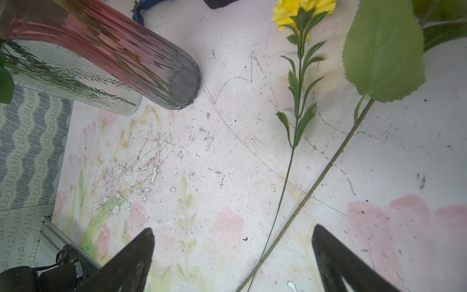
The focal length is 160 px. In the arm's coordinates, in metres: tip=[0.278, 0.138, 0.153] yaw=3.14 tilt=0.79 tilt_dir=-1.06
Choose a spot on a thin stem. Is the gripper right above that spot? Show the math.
Thin stem: at (299, 210)
Spot straight below the gripper: (279, 204)
Gap right in the image ≈ 0.025 m
Gap up in the image ≈ -0.003 m
Image right, in the arm's axes = (cos(yaw), sin(yaw)) = (cos(3.14), sin(3.14)) = (-1.000, 0.002)
Image up, in the arm's axes = (-sin(yaw), cos(yaw)) = (-0.002, -1.000)
Move = gap right × image right + gap up × image up = 0.025 × (-1.000, 0.002) + (-0.003) × (-0.002, -1.000) = (-0.025, 0.003) m
New position = tip + move = (0.278, 0.138) + (-0.025, 0.003) = (0.253, 0.141) m
Distance to move = √((-0.025)² + 0.003²) = 0.025 m
Lined up (within 0.02 m)? 0.025 ≥ 0.02, so no
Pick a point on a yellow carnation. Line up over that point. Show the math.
Yellow carnation: at (286, 9)
Spot straight below the gripper: (279, 204)
Gap right in the image ≈ 0.031 m
Gap up in the image ≈ 0.219 m
Image right, in the arm's axes = (cos(yaw), sin(yaw)) = (cos(3.14), sin(3.14)) = (-1.000, 0.002)
Image up, in the arm's axes = (-sin(yaw), cos(yaw)) = (-0.002, -1.000)
Move = gap right × image right + gap up × image up = 0.031 × (-1.000, 0.002) + 0.219 × (-0.002, -1.000) = (-0.031, -0.219) m
New position = tip + move = (0.278, 0.138) + (-0.031, -0.219) = (0.247, -0.081) m
Distance to move = √((-0.031)² + (-0.219)²) = 0.221 m
Lined up to begin with (within 0.02 m)? 0.221 ≥ 0.02, so no
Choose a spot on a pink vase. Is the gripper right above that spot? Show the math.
Pink vase: at (81, 25)
Spot straight below the gripper: (279, 204)
Gap right in the image ≈ -0.154 m
Gap up in the image ≈ 0.173 m
Image right, in the arm's axes = (cos(yaw), sin(yaw)) = (cos(3.14), sin(3.14)) = (-1.000, 0.002)
Image up, in the arm's axes = (-sin(yaw), cos(yaw)) = (-0.002, -1.000)
Move = gap right × image right + gap up × image up = -0.154 × (-1.000, 0.002) + 0.173 × (-0.002, -1.000) = (0.154, -0.173) m
New position = tip + move = (0.278, 0.138) + (0.154, -0.173) = (0.432, -0.035) m
Distance to move = √(0.154² + (-0.173)²) = 0.232 m
Lined up (within 0.02 m)? 0.232 ≥ 0.02, so no
